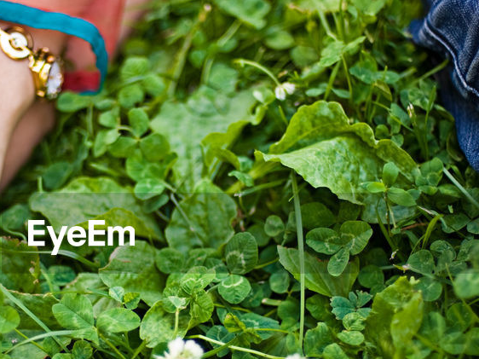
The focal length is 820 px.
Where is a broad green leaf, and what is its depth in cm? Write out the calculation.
Position in the image: (336, 151)
Opposite edges: (283, 136), (410, 173)
Size in pixels = √((410 − 283)² + (173 − 136)²) = 132 px
Actual size ≈ 6.5 cm
Depth = focal length × actual size / size in pixels = 820 × 6.5 / 132 = 40.4 cm
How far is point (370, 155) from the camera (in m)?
0.404
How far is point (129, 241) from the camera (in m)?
0.417
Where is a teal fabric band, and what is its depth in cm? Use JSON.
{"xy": [36, 24], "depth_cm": 44.7}
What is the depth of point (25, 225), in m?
0.438
